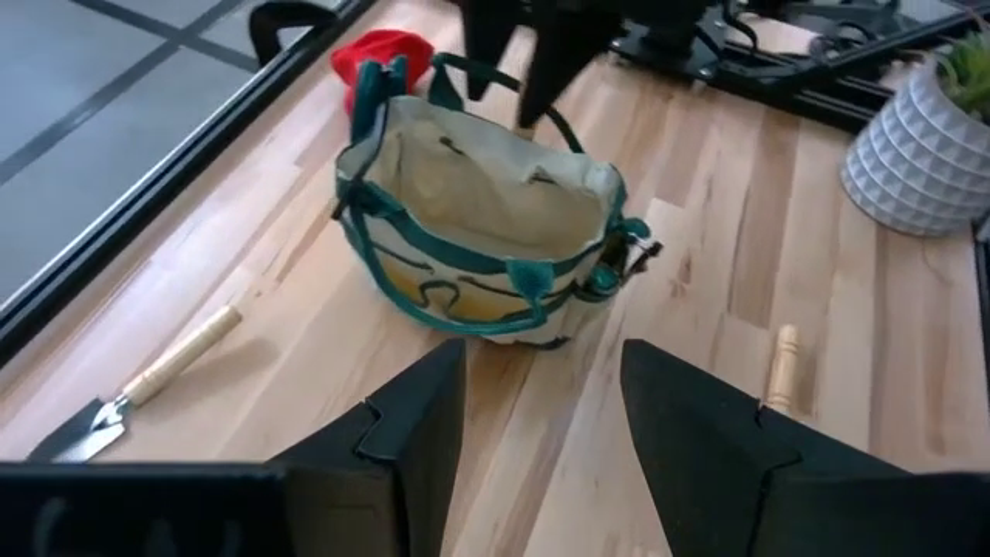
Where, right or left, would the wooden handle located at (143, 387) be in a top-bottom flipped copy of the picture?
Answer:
Left.
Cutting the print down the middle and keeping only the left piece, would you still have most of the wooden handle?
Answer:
Yes.
